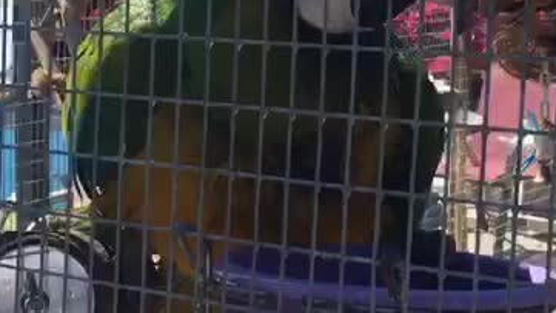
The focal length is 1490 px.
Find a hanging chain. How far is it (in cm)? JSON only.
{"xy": [545, 127], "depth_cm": 128.1}
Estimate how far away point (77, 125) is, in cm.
140.0
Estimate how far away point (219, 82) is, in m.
1.301
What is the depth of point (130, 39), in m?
1.346
